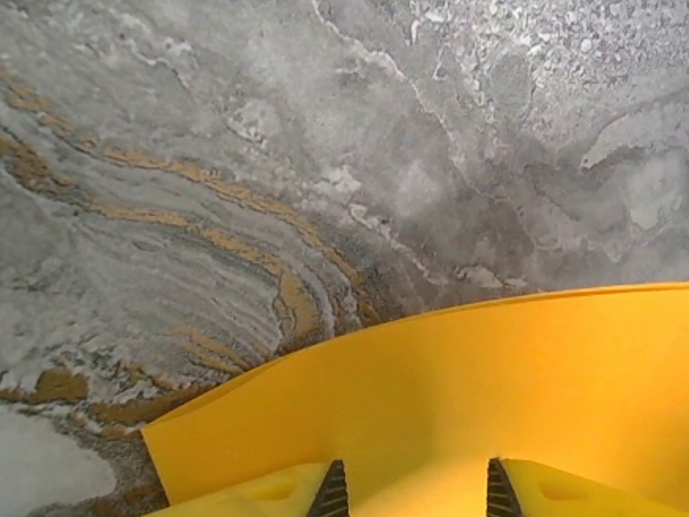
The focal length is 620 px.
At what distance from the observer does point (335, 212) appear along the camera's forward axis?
94 millimetres

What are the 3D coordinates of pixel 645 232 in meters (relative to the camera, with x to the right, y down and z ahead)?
(0.068, -0.006, 0.134)

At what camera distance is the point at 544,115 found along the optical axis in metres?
0.12

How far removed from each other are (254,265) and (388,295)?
0.92 inches

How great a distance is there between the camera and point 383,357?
93 mm

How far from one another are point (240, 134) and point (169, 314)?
0.03 meters

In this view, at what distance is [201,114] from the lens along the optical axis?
0.273 ft

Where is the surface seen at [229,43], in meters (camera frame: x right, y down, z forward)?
(-0.015, -0.029, 0.085)

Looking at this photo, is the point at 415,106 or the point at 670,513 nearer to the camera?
the point at 670,513

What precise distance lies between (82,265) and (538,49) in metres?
0.09

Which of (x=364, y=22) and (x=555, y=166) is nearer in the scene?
(x=364, y=22)

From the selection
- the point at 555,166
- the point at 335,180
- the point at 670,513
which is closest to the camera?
the point at 670,513

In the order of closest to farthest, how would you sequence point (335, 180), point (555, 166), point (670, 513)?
1. point (670, 513)
2. point (335, 180)
3. point (555, 166)

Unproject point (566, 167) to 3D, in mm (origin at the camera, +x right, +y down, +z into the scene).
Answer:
(44, -18, 119)

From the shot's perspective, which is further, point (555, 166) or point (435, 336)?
point (555, 166)

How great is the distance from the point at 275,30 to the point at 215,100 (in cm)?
1.4

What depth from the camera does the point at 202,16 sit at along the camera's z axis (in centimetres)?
8.3

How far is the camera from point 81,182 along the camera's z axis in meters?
0.08

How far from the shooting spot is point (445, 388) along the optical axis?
3.80 inches

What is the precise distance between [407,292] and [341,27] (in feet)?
0.14

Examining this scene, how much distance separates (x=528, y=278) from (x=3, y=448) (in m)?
0.09

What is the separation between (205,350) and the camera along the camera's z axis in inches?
3.36

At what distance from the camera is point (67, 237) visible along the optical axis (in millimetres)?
76
